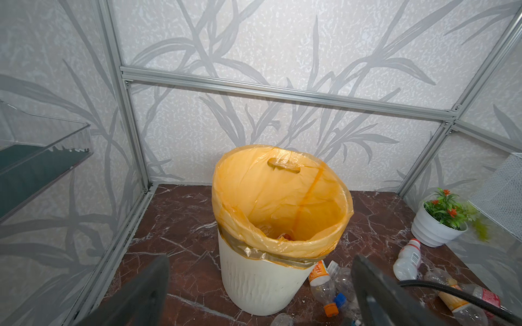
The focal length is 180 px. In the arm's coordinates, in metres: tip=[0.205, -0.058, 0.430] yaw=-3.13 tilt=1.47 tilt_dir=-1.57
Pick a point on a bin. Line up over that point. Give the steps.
Bin: pixel (278, 193)
Spot straight below the gripper: below the picture
Offset right in the picture ≈ 0.092 m
Offset up in the picture ≈ 0.346 m
Picture right, in the arm's axes = (cos(yaw), sin(yaw)) = (cos(-3.13), sin(-3.13)) = (-1.000, -0.012)
Picture up, in the arm's axes = (-sin(yaw), cos(yaw)) = (0.012, -1.000)
Move = offset right * picture right + offset up * picture up = 0.092 * (-1.000, -0.012) + 0.346 * (0.012, -1.000) = (-0.088, -0.347) m
Target = tip + move = (0.205, -0.058) + (-0.088, -0.347) = (0.117, -0.405) m
Distance to move = sqrt((-0.088)^2 + (-0.347)^2) = 0.358 m
Already lined up (within 0.02 m)? 0.358 >= 0.02, so no
